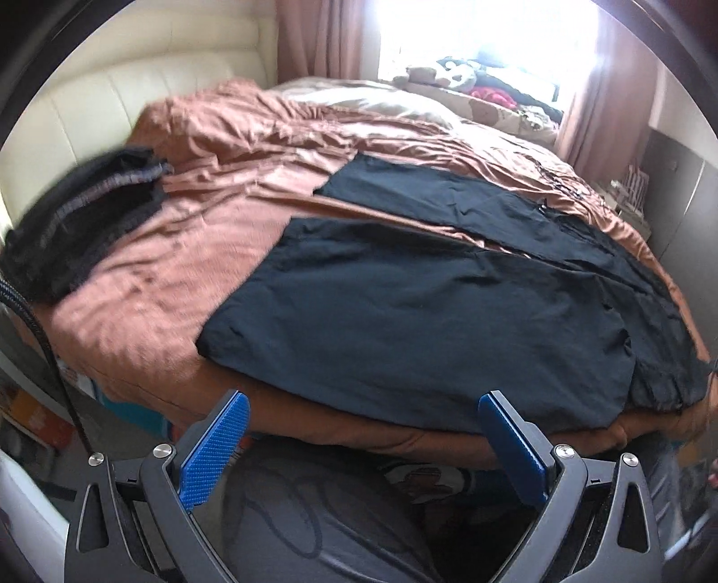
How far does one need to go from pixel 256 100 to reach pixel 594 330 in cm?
100.1

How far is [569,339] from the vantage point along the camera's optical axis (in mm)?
227

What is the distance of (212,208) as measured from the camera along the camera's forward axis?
0.361m

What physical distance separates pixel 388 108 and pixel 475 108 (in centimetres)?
80.6

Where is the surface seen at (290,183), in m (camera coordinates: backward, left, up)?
(-0.433, 0.121, 0.218)

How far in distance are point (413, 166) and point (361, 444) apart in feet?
1.811

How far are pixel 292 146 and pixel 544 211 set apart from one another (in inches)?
23.69

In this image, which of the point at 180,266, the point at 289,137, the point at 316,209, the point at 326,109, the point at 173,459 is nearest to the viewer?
the point at 173,459

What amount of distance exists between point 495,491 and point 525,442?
33.9 cm

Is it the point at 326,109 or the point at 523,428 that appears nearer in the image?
the point at 523,428

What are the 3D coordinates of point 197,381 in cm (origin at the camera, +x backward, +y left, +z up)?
(-17.8, 12.3, -5.5)

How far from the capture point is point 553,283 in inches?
11.20

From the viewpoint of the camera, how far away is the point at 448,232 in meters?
0.350

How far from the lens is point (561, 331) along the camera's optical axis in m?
0.234

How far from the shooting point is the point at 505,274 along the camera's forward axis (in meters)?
0.288

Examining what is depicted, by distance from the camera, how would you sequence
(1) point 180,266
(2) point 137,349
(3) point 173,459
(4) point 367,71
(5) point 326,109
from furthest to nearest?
(4) point 367,71 → (5) point 326,109 → (1) point 180,266 → (2) point 137,349 → (3) point 173,459

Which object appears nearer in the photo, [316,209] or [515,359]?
[515,359]

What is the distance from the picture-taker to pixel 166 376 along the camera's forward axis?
0.578 feet

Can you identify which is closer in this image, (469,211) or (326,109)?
(469,211)

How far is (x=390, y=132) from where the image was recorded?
0.726 m

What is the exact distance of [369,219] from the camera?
34.8 cm

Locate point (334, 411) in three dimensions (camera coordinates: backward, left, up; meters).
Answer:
(-0.174, 0.016, -0.068)

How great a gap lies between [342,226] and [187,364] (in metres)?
0.231
